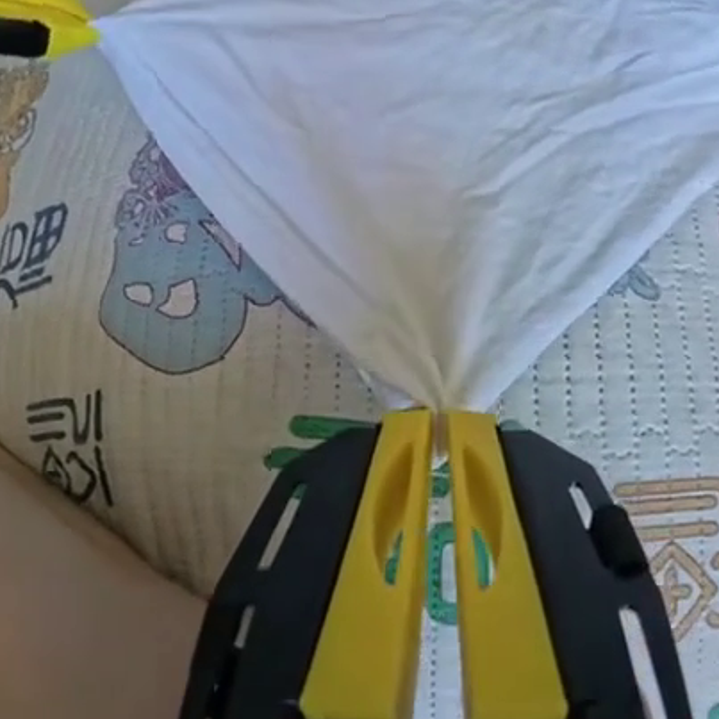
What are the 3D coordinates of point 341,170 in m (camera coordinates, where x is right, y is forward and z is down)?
(-0.009, 0.216, -0.083)

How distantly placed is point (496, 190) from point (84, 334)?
0.666 feet

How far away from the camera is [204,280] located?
0.22 meters

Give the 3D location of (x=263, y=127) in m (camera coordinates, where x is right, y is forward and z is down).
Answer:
(-0.048, 0.230, -0.111)

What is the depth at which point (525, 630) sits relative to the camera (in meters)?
0.06

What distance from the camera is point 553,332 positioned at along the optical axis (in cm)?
18.4

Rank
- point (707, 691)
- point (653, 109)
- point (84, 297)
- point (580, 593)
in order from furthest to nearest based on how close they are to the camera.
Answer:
point (84, 297)
point (653, 109)
point (707, 691)
point (580, 593)

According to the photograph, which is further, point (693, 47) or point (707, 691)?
point (693, 47)

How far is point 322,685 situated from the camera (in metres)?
0.06

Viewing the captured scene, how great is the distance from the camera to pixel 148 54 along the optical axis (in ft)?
0.86

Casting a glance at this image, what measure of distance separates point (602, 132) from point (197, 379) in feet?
0.68

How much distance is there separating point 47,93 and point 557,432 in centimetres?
39.2

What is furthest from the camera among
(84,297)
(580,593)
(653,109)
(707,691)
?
(84,297)

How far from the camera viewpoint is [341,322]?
19.8cm

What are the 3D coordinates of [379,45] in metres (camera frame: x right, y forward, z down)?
(0.005, 0.229, -0.158)

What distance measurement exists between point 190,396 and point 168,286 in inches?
2.09

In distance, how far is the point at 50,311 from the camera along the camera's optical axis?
9.64 inches

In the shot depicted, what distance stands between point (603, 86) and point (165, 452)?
0.848 feet

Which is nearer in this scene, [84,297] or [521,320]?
[521,320]

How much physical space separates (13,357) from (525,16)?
323 millimetres

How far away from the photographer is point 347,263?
8.02 inches

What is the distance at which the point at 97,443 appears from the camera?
219mm

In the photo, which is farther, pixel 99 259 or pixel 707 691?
pixel 99 259
